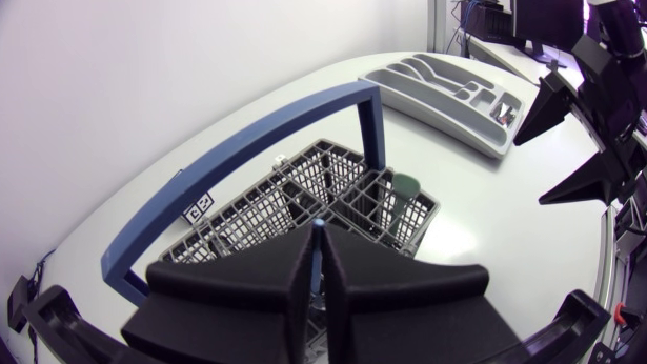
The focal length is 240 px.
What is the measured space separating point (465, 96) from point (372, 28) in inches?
21.96

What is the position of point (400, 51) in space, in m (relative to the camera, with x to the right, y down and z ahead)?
(0.378, -0.628, 0.988)

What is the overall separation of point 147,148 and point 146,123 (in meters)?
0.067

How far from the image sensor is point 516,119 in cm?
38.2

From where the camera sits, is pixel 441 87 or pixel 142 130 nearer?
pixel 142 130

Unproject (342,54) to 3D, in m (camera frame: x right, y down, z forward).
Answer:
(0.071, -0.458, 0.768)

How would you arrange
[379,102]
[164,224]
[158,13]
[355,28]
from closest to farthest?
[164,224]
[379,102]
[158,13]
[355,28]

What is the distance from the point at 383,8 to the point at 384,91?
615mm

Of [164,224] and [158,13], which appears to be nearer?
[164,224]

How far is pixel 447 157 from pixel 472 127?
119 mm

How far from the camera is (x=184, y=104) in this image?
1.636ft

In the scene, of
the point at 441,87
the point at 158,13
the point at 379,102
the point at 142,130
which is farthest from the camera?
the point at 441,87

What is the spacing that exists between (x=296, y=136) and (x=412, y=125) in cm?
23.9

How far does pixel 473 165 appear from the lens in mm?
357

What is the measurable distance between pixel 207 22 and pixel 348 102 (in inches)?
20.46

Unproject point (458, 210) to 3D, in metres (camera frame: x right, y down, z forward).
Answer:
(0.196, 0.044, 0.307)

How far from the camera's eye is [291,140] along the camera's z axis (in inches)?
18.36

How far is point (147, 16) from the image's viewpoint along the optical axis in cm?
31.3

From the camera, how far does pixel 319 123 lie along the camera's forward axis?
494 mm

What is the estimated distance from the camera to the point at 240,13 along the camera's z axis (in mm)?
462

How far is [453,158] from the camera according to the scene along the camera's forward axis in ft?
1.236

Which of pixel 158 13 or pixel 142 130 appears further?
pixel 142 130

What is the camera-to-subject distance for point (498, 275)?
0.230 meters
